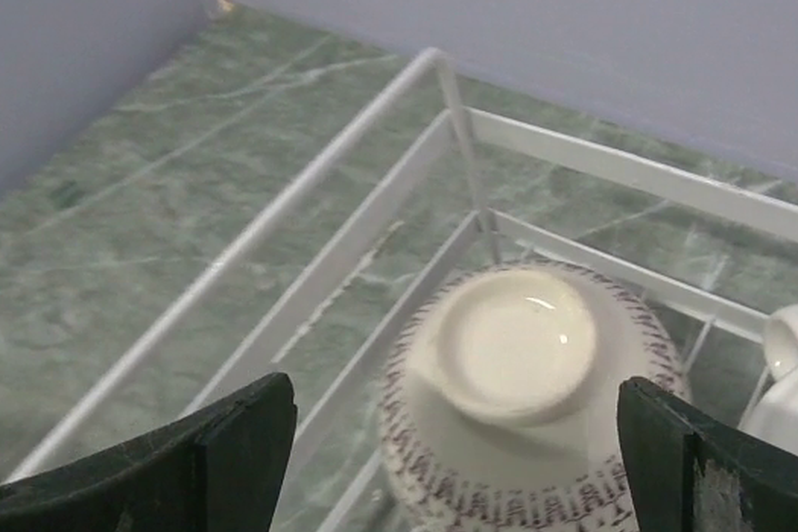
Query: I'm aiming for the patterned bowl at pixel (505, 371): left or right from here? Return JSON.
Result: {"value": "right"}
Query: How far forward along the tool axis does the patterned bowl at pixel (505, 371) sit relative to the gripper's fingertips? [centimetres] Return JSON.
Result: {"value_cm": 1.3}
